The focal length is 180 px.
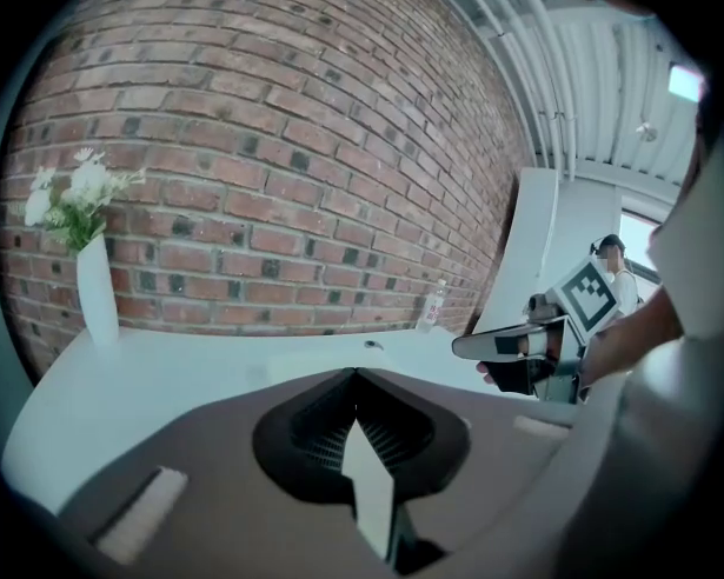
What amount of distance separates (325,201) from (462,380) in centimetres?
59.7

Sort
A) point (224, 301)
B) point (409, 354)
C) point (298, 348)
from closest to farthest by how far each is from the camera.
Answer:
point (224, 301), point (298, 348), point (409, 354)

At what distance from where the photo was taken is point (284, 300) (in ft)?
1.32

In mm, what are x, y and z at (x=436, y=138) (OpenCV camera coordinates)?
(252, -510, 463)

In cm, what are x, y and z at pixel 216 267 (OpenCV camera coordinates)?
(-29.3, -4.3, 29.5)

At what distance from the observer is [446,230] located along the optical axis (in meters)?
0.66

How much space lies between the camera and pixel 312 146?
307 millimetres

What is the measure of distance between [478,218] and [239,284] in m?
1.03

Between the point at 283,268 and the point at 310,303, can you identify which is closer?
the point at 283,268

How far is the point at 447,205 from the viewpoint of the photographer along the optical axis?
609 mm

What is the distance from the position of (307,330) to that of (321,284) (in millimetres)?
136

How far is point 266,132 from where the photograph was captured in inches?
9.81

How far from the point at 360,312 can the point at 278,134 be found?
1.657 feet

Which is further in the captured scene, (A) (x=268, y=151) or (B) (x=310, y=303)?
(B) (x=310, y=303)

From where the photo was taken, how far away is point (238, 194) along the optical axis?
272 millimetres

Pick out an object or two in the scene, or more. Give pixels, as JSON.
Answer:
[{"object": "sheet", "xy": [369, 486]}]

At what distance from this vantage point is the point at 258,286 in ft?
1.18

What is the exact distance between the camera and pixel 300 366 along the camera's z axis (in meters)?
0.36
